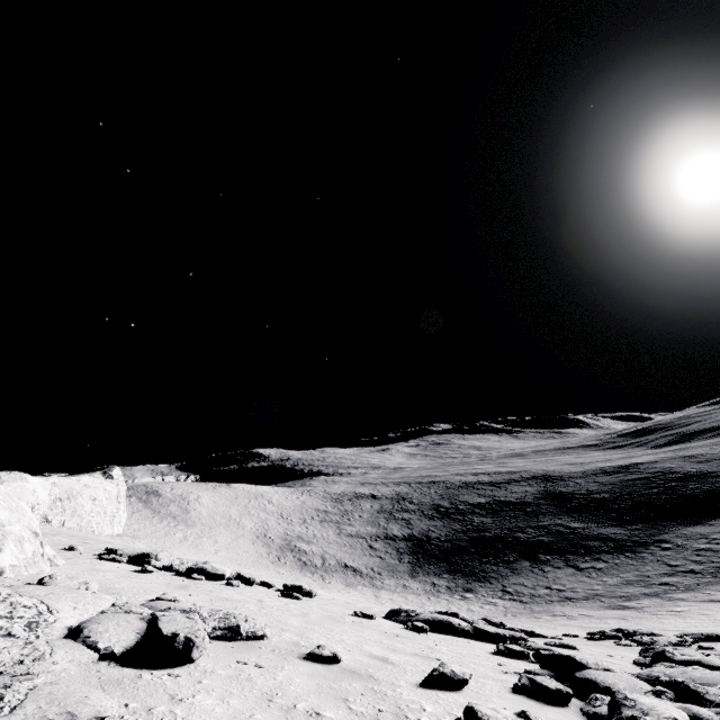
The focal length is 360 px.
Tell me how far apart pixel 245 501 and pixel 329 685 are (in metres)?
78.5

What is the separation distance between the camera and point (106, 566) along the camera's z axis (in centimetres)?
1077

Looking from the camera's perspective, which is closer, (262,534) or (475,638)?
(475,638)

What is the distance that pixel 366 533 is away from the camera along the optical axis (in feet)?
211

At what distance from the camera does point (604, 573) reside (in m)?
37.5

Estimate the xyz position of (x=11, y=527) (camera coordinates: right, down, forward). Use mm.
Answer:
(-7745, 3716, 8008)

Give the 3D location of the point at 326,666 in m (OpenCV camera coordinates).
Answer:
(-0.41, 3.82, 4.48)

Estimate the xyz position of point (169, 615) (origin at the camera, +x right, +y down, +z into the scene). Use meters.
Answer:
(-2.28, 3.05, 4.30)

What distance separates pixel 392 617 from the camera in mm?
11055

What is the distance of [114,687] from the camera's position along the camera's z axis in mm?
2996

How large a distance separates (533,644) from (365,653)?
5457mm

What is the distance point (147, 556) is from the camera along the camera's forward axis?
498 inches

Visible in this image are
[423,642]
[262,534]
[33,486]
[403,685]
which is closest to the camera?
[403,685]

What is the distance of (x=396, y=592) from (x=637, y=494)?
44.4 metres

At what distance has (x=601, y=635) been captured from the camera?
16172 mm

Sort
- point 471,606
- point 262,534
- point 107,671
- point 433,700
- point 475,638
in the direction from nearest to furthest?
point 107,671
point 433,700
point 475,638
point 471,606
point 262,534

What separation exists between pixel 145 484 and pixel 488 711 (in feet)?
279

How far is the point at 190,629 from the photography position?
3971 millimetres

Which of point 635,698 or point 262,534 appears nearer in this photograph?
point 635,698

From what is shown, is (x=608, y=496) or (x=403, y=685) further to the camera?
(x=608, y=496)

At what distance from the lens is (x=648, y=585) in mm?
31828

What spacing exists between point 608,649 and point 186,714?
14.2m

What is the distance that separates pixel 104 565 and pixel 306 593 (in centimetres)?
704
